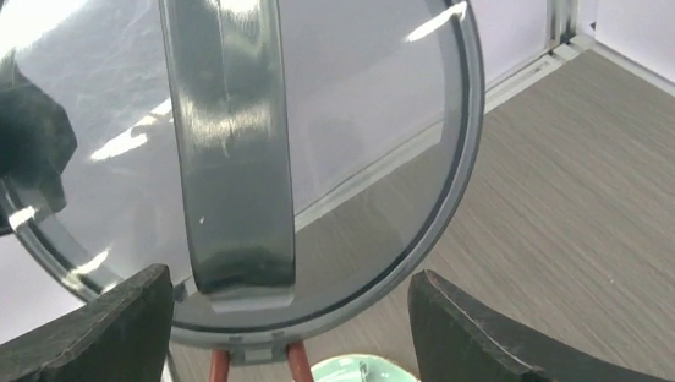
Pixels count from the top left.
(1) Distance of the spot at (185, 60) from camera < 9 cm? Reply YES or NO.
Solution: NO
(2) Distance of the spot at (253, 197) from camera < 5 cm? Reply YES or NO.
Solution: NO
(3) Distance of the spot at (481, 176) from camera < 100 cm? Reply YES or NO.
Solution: YES
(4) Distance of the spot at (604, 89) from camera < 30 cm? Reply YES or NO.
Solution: NO
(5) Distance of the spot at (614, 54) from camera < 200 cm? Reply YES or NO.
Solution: YES
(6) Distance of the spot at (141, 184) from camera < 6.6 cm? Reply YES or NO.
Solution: NO
